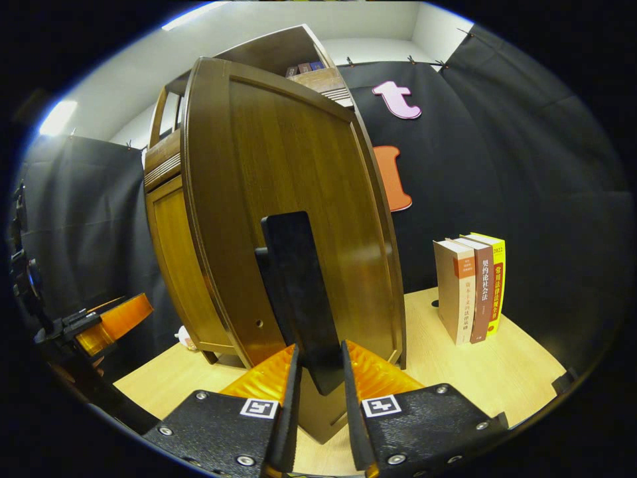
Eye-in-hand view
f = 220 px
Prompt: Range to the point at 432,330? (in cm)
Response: That's 53.1 cm.

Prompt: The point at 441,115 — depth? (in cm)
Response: I'd estimate 81.9 cm.

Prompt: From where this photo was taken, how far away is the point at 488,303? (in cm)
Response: Close to 36.0 cm.

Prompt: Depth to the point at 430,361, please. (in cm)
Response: It's roughly 39.3 cm from the lens.

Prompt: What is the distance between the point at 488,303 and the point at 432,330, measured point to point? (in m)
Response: That's roughly 0.231 m.

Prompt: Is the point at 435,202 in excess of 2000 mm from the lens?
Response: No

